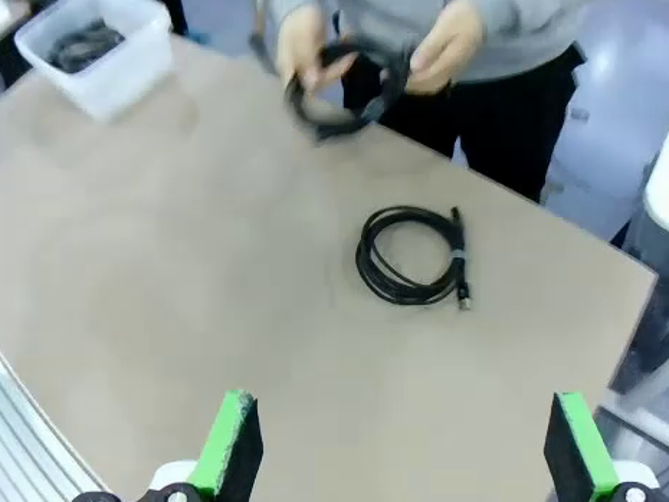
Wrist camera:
viewer distance to the surface at column 485, row 235 (centimeters) = 63.0
lens-to-table @ column 184, row 265 distance (centimeters) = 65.1
depth order the surface at column 121, row 414 vs the surface at column 64, row 220 - farther = surface at column 64, row 220
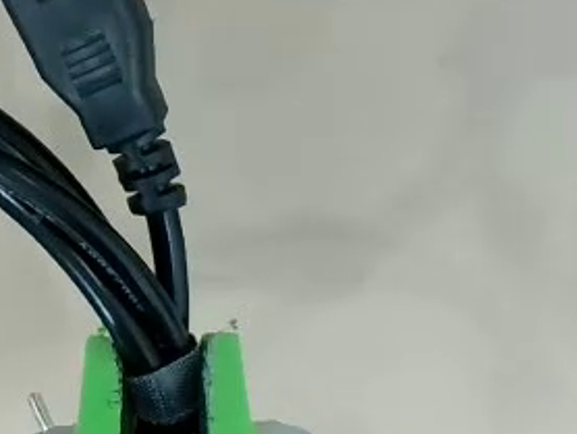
viewer distance to the chunky plug @ column 81, row 36 (centimeters) = 12.5
lens-to-surface at column 521, row 426 distance (centimeters) = 35.3
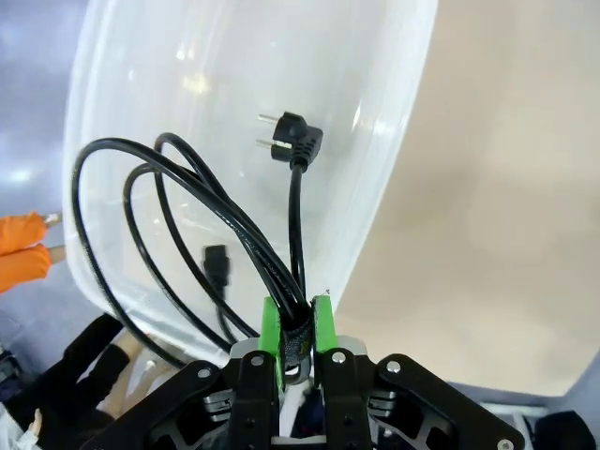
viewer distance to the surface at column 17, row 181 (centimeters) = 153.5
lens-to-surface at column 353, row 184 distance (centimeters) = 28.2
